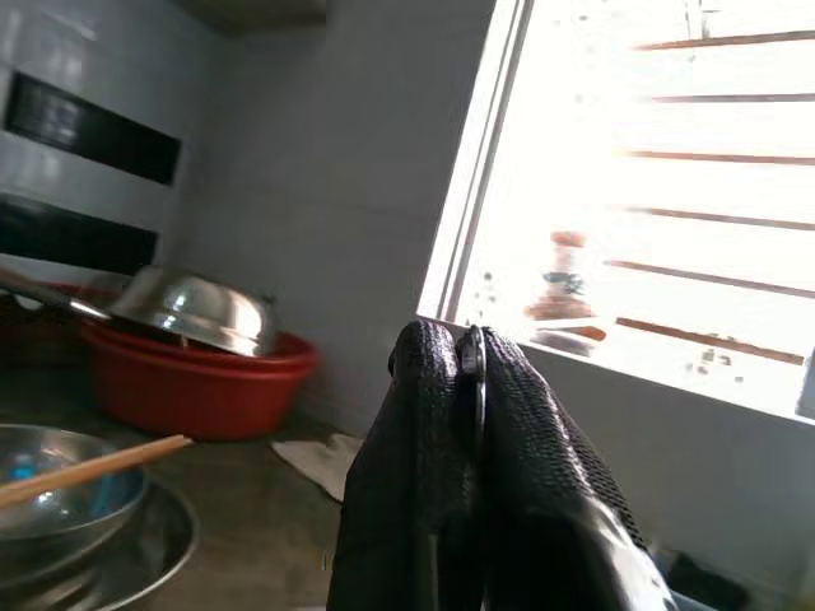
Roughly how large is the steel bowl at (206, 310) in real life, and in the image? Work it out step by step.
Physical span ≈ 17.8 cm
Edges: (128, 286), (276, 332)
Span in the image = √((276 − 128)² + (332 − 286)²) = 155 px
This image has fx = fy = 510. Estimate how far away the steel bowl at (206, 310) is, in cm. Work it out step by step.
Depth = focal length × physical span / span in the image = 510 × 17.8 / 155 = 58.6 cm
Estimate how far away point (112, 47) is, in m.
0.874
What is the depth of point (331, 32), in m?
0.870
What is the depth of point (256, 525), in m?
0.423
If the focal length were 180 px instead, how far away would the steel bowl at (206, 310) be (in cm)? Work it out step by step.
Depth = focal length × physical span / span in the image = 180 × 17.8 / 155 = 20.7 cm
